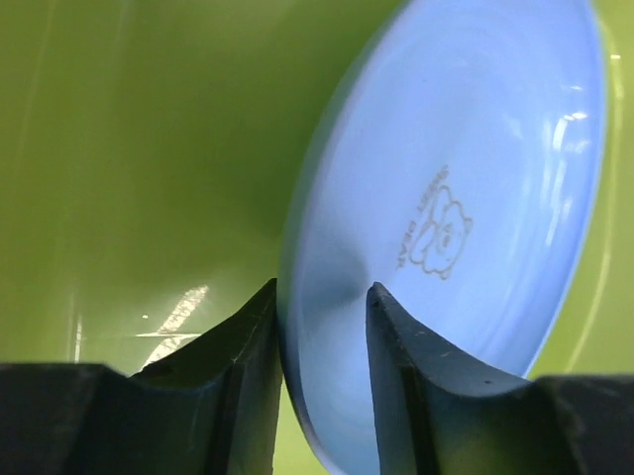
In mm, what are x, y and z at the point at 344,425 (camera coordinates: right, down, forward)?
(10, 68, 154)

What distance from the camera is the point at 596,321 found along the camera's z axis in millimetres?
225

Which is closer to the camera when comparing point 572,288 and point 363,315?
point 363,315

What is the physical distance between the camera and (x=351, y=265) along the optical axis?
159 mm

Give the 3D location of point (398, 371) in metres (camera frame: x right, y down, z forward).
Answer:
(0.016, 0.027, 0.085)

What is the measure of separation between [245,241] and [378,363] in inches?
2.88

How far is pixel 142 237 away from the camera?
5.86 inches

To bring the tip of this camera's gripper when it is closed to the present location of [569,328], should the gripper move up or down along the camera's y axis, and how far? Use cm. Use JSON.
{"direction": "down", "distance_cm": 3.1}

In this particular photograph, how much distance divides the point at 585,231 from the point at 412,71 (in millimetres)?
152

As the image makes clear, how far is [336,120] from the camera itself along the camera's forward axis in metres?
0.136

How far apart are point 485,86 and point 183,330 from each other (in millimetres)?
153

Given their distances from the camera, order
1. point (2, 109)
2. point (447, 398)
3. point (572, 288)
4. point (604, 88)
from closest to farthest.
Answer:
point (447, 398) → point (2, 109) → point (604, 88) → point (572, 288)

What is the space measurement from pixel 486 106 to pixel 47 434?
0.611 ft

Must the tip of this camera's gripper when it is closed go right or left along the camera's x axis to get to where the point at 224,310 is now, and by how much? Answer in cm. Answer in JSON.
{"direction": "left", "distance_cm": 3.9}

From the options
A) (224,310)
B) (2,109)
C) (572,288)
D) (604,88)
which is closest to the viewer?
(2,109)

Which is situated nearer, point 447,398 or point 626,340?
point 447,398

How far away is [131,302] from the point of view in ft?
0.503

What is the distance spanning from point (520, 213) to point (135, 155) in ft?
0.585

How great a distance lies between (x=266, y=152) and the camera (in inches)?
6.20

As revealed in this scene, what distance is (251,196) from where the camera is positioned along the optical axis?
160 mm

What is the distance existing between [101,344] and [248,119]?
3.68 inches

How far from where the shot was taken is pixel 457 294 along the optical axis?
209 millimetres

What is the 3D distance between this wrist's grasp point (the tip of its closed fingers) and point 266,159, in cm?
5.3

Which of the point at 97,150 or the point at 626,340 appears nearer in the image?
the point at 97,150

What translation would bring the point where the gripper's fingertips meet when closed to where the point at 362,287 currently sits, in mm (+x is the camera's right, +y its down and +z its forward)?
(15, 0, 17)

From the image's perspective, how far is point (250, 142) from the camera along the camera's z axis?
0.505 ft

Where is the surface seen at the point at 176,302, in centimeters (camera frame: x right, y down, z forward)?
(-5.2, 2.4, 16.0)
